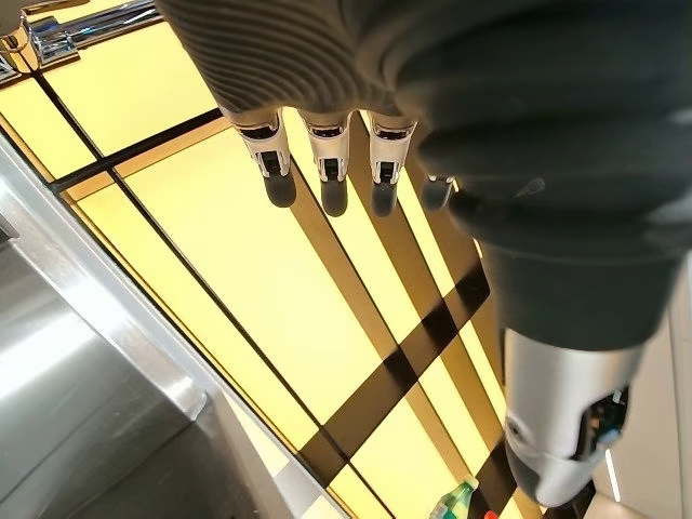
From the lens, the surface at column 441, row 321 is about 0.905 meters away.
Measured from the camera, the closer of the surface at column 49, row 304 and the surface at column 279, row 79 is the surface at column 279, row 79.
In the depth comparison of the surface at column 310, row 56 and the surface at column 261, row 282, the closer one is the surface at column 310, row 56.
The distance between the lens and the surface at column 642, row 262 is 0.055 meters.
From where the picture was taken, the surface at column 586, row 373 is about 0.071 meters away.
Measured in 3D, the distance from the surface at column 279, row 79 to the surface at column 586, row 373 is 0.092 meters.
